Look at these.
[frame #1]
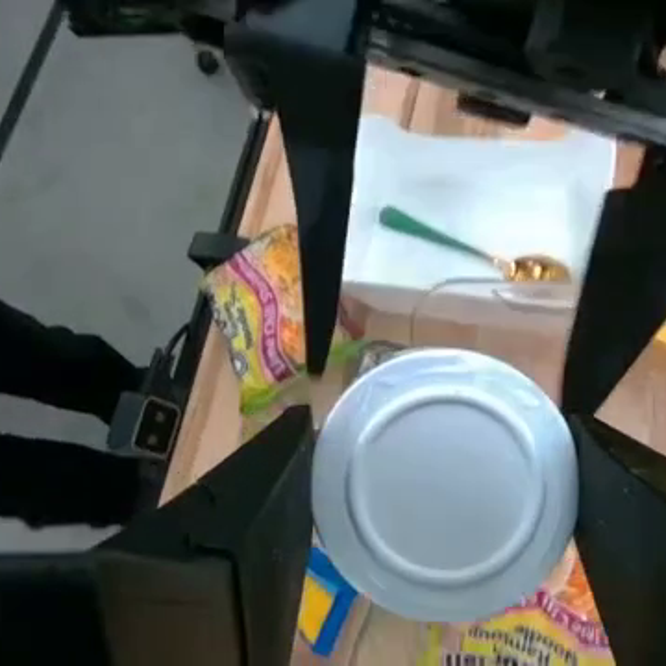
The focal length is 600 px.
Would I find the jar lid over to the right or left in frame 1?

right

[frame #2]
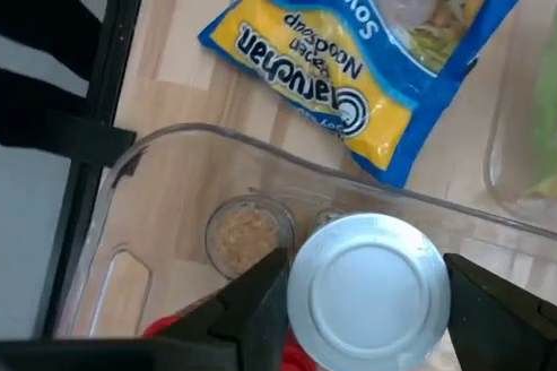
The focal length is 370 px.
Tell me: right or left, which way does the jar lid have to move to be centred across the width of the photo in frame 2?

left

